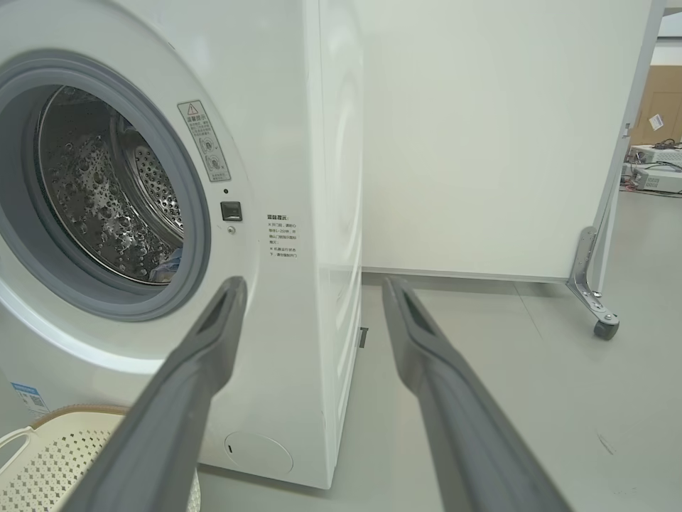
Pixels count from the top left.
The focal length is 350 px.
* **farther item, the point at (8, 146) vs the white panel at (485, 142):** the white panel at (485, 142)
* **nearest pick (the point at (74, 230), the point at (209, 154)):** the point at (209, 154)
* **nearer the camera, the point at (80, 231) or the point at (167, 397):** the point at (167, 397)
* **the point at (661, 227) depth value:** 64.5 in
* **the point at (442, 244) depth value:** 41.1 in
